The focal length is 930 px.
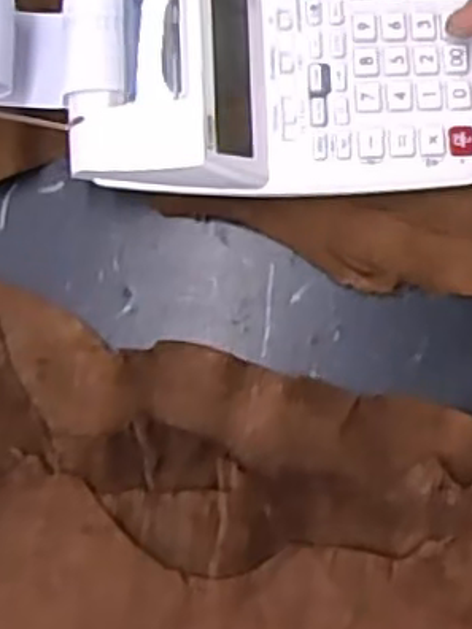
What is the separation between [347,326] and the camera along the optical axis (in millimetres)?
510

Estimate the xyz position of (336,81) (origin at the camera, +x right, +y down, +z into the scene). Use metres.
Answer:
(0.054, -0.125, 0.492)

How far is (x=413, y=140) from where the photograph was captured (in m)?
0.487

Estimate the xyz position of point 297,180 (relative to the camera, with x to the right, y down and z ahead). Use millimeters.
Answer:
(33, -71, 490)

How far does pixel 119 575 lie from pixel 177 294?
0.147 metres

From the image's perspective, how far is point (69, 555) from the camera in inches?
19.86

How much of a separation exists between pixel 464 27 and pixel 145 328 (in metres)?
0.237

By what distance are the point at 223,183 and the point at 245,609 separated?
21.6 centimetres

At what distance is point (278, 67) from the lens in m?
0.495

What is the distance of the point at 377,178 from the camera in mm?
490

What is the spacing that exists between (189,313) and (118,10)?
0.168 meters

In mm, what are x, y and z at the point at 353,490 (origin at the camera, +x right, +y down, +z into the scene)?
(62, 91, 498)

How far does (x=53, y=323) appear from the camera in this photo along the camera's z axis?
1.726ft

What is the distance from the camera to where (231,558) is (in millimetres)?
492

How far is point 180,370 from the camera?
0.513 meters

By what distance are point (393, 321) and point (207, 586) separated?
16.7 cm

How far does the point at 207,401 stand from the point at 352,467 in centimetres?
8.4

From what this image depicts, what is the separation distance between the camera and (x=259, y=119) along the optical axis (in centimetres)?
49.3
